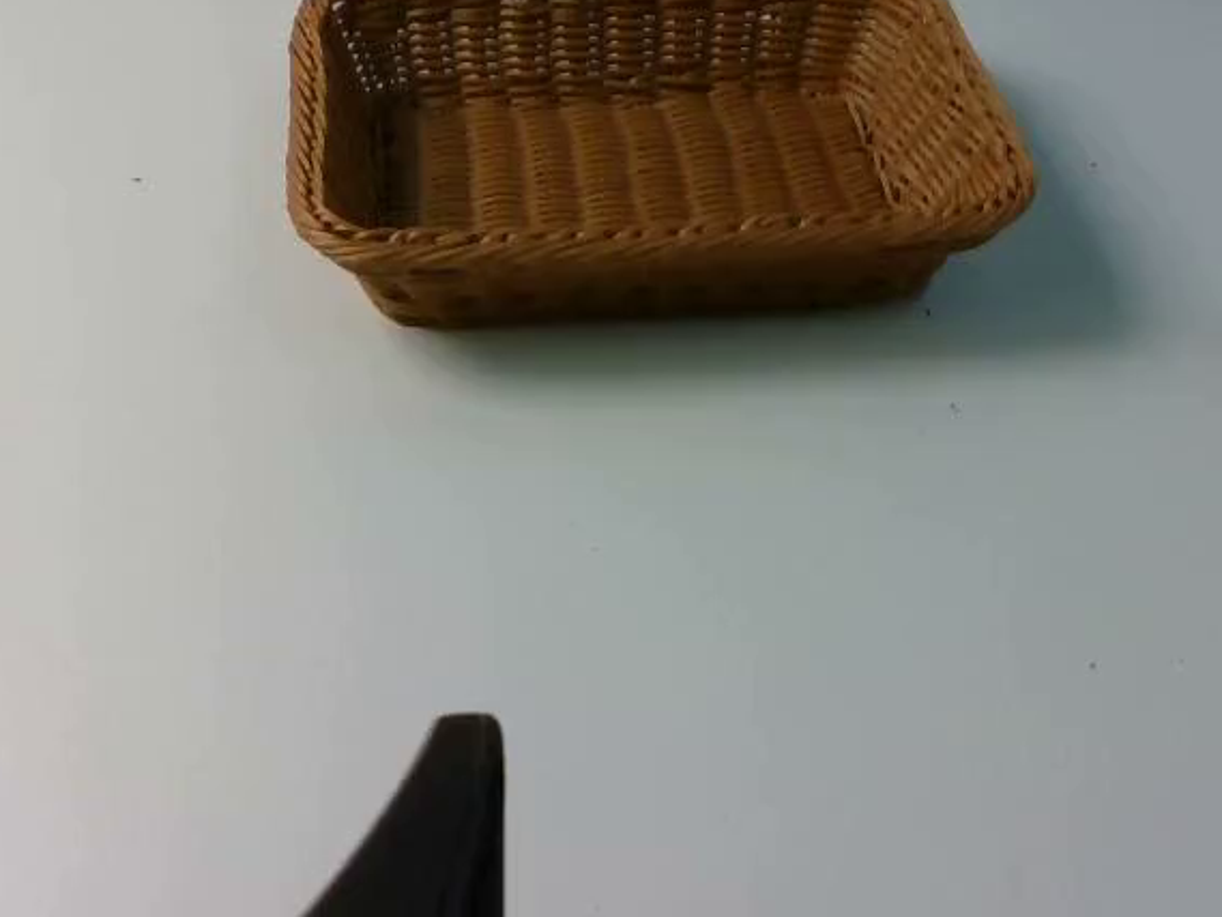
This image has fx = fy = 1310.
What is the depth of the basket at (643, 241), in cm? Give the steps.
Real size ≈ 29.7 cm
Opposite edges: (286, 154), (1018, 127)
Size in the image = √((1018 - 286)² + (154 - 127)²) = 732 px
Depth = focal length × real size / size in the image = 1310 × 29.7 / 732 = 53.2 cm
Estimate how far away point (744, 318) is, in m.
0.566
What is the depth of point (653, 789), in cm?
42.5
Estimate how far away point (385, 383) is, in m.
0.539
